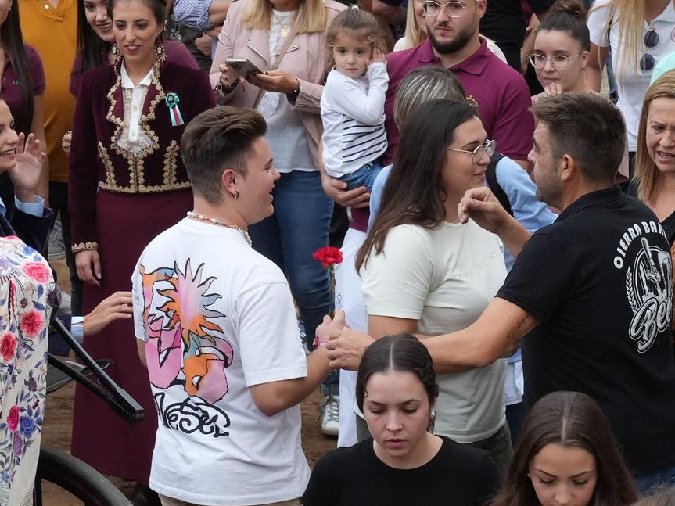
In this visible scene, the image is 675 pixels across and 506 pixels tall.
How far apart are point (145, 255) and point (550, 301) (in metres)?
1.22

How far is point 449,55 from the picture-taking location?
13641 millimetres

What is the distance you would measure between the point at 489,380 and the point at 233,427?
0.83 m

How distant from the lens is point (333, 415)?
51.7 ft

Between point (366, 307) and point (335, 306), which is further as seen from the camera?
point (335, 306)

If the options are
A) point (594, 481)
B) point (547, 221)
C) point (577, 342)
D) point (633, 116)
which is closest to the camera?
point (594, 481)

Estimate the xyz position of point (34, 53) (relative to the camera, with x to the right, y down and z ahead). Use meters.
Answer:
(-1.21, -0.80, 14.85)

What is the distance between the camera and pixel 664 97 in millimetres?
11298

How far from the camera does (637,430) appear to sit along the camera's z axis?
9.84 meters

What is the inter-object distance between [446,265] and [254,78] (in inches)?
160

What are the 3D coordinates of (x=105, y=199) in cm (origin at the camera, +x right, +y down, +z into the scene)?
(-87, -20, 1388)

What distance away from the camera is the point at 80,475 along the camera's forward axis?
9294mm

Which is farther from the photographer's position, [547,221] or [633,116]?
[633,116]

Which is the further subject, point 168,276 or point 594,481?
point 168,276

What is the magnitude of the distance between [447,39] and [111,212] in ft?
4.72

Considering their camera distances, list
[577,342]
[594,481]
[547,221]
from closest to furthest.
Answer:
[594,481], [577,342], [547,221]

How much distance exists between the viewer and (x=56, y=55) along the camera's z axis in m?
15.8

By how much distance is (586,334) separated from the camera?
9713 mm

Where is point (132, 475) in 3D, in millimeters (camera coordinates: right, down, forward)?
(-764, 831, 13838)

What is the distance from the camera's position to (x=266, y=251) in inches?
617

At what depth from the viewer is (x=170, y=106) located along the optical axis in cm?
1352

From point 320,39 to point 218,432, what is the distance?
499cm

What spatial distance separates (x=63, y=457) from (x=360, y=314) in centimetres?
159
